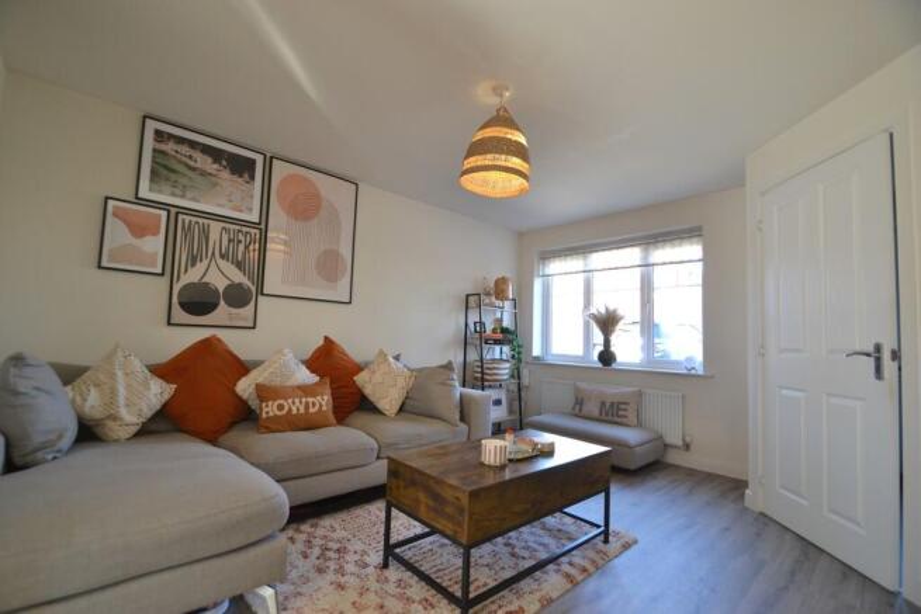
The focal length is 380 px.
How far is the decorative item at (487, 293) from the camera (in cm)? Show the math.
Opposite edges: (487, 276), (489, 306)
Real size: about 32.9 cm
Size in pixels = sqrt((489 - 487)^2 + (306 - 276)^2) = 30 px
Distance = focal length * real size / size in pixels = 380 * 32.9 / 30 = 416.7 cm
